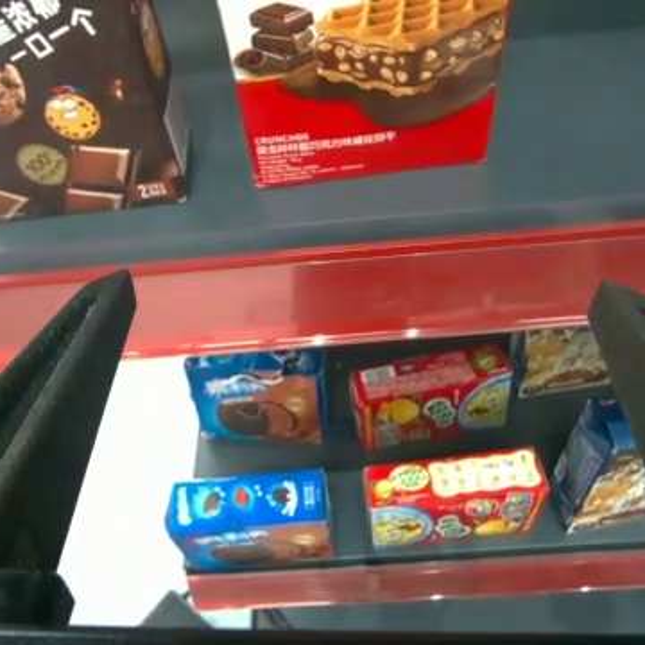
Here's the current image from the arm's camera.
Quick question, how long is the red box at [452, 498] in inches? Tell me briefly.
It comes to about 6.0 in.
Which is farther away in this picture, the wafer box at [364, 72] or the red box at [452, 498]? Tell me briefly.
It's the red box.
